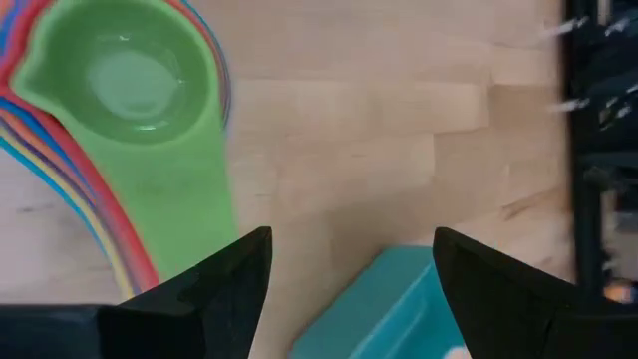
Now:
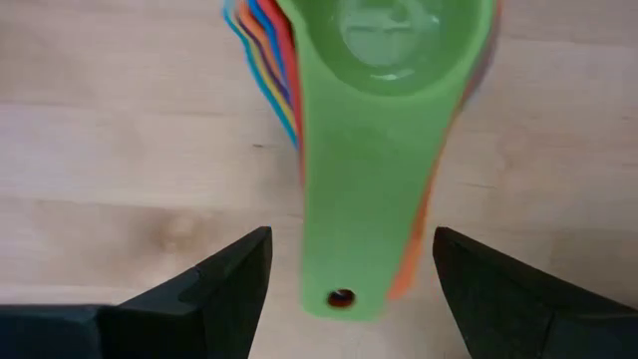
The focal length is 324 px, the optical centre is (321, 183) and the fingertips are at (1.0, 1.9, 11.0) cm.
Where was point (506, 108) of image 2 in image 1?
[263, 132]
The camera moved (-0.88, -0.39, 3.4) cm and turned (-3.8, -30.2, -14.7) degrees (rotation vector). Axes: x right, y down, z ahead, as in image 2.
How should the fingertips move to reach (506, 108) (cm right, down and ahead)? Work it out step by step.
In image 1: (263, 132)
Lens distortion: small
With the camera's turn undone = (263, 132) rotated by (3.8, 30.2, 14.7) degrees = (457, 115)
Disparity in x = 457 - 506 = -49 px
Pixels from centre = 457 - 321 = 136 px
Depth = (focal length * move right - pixels from centre * move ahead) / disparity = (324 * (-0.88) - 136 * 3.4) / (-49) = (-285.12 - 462.4) / (-49) = -747.52 / (-49) = 15.3 cm
Right of the camera = (x - centre x) * depth / focal length = (506 - 321) * 15.3 / 324 = 8.7 cm
Down from the camera = (y - centre y) * depth / focal length = (108 - 183) * 15.3 / 324 = -3.5 cm
Offset = (right, down, depth) - fingertips = (8.7, -3.5, 15.3) - (1.0, 1.9, 11.0) = (7.7, -5.4, 4.3) cm
Between the fingers? no
